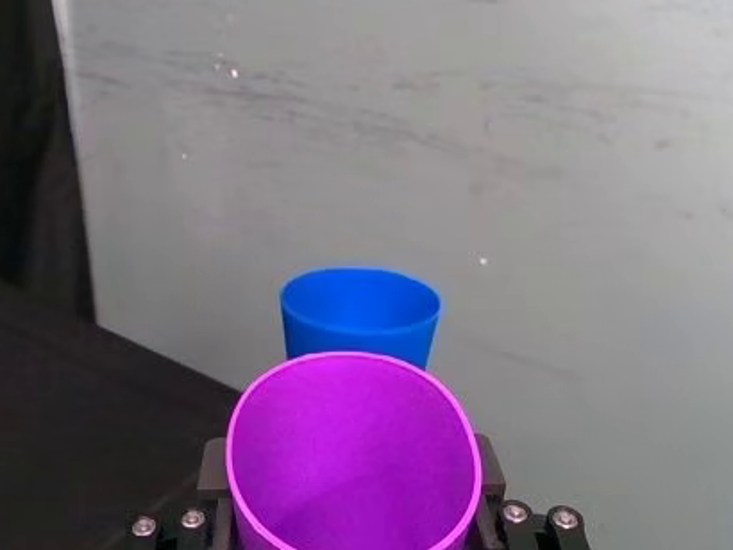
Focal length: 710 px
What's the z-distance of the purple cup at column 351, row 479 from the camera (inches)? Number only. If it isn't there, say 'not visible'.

7.0

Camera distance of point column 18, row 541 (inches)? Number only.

14.8

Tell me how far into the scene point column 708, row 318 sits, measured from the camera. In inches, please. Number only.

23.6

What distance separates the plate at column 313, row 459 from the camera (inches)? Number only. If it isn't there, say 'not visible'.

not visible

